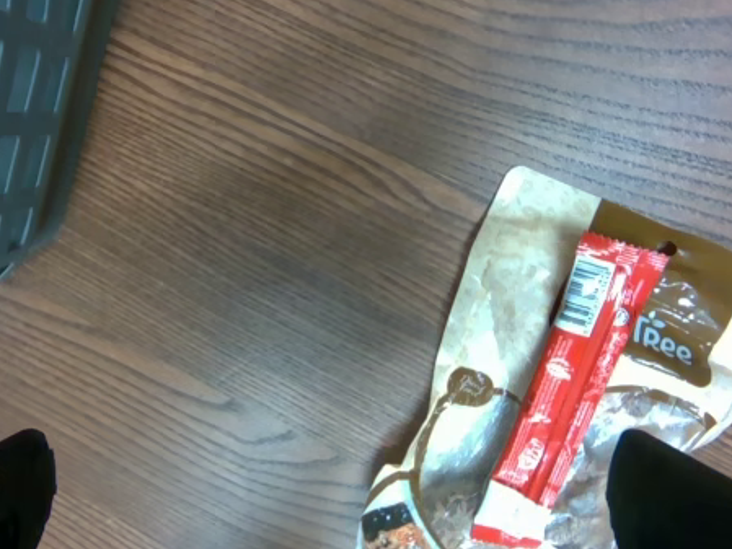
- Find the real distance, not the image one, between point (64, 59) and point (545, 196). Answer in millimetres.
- 229 mm
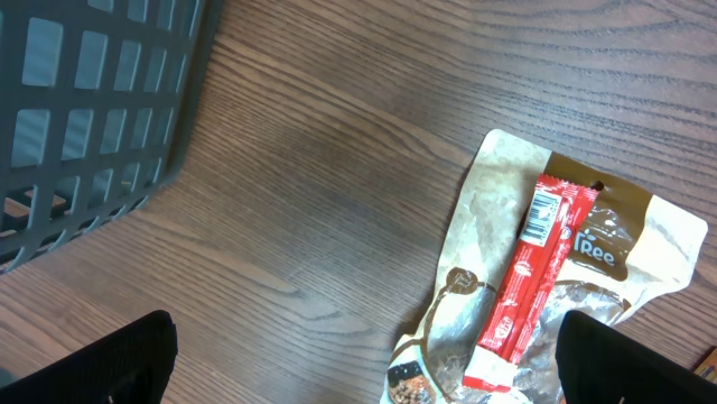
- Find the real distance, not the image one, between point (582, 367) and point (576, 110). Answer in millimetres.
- 211 mm
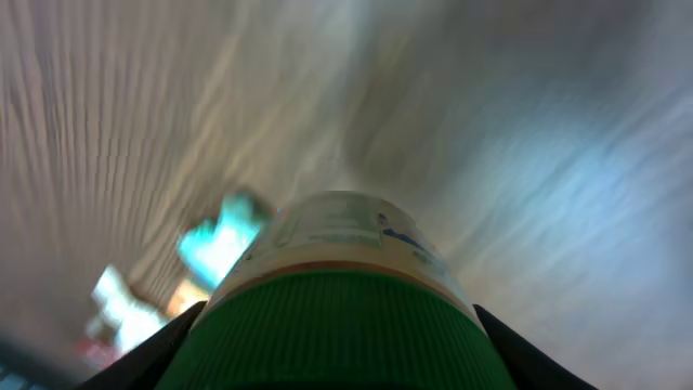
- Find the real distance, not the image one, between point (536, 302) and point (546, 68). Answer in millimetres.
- 142 mm
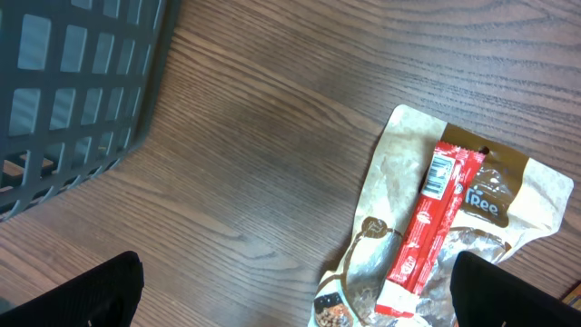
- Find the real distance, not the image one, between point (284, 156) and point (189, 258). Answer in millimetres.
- 164 mm
